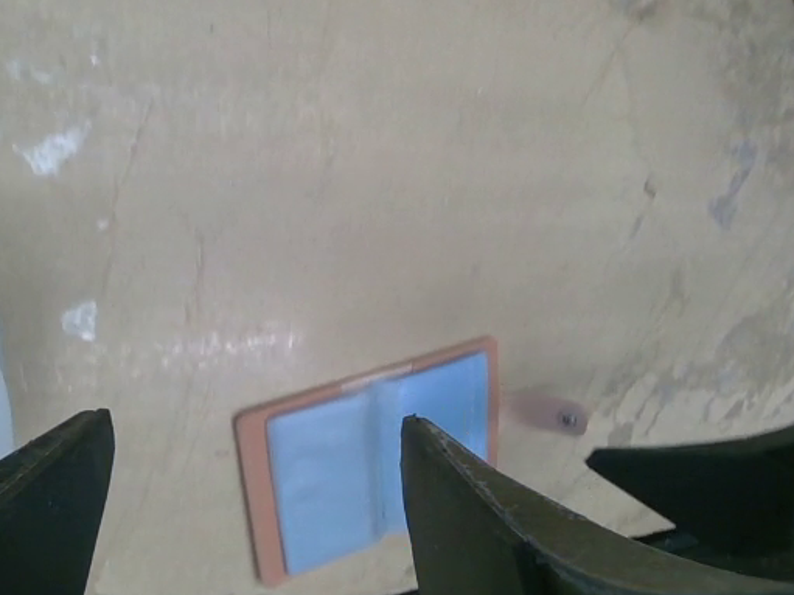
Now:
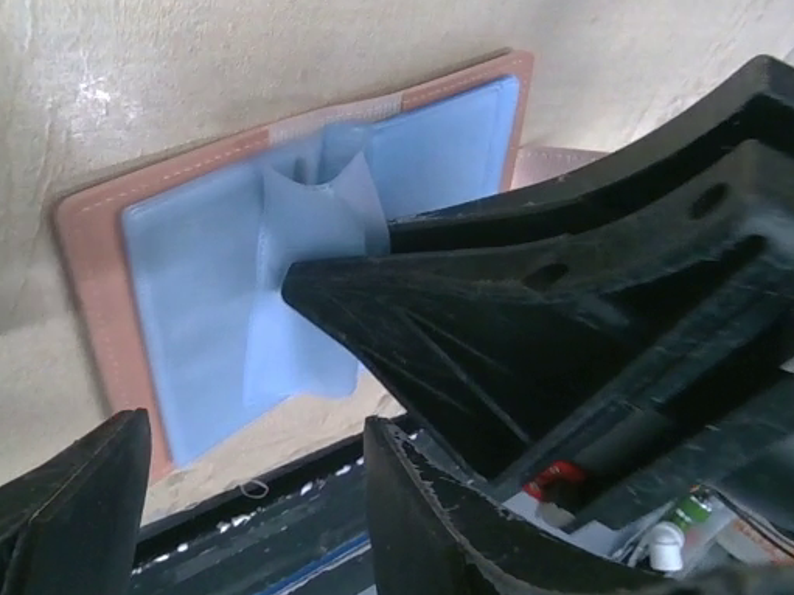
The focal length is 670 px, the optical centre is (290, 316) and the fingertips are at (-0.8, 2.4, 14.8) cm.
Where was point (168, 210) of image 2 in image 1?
[294, 420]
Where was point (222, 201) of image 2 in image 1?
[327, 415]
